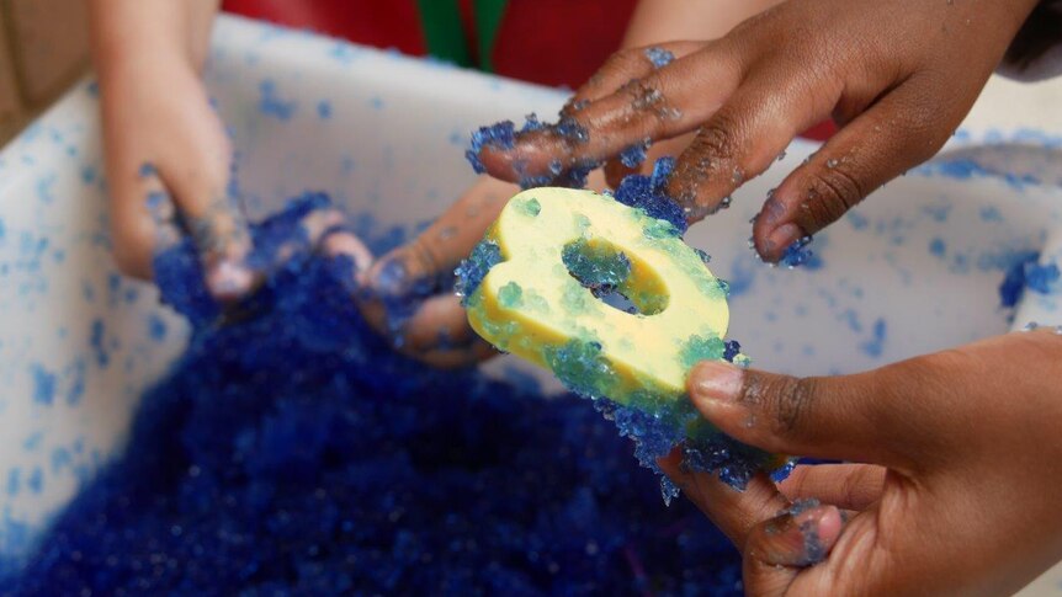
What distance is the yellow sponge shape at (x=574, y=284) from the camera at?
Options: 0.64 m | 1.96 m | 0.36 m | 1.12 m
0.36 m
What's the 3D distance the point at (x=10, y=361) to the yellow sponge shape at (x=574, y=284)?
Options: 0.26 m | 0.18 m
0.26 m
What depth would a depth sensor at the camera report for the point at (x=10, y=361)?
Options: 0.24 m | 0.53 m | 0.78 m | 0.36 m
0.53 m
